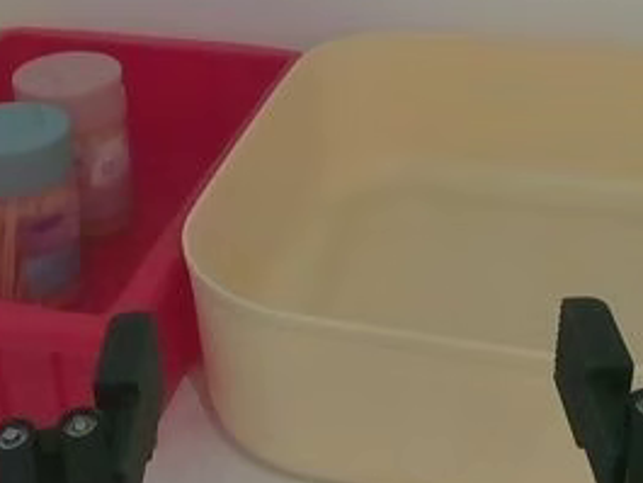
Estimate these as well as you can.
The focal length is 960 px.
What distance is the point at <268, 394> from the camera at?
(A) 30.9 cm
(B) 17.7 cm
A
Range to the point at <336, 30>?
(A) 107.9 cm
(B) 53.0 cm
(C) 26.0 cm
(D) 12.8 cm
B
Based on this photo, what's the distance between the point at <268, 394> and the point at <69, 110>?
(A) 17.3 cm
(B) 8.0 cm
A
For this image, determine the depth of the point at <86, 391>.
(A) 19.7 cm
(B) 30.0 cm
B
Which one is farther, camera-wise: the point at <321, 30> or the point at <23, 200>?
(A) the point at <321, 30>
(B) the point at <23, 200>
A
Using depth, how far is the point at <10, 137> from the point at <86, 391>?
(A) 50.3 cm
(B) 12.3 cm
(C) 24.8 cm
B
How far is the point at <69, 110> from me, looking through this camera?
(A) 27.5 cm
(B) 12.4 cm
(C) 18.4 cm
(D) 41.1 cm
D
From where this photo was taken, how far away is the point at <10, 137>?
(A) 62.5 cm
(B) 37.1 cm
B
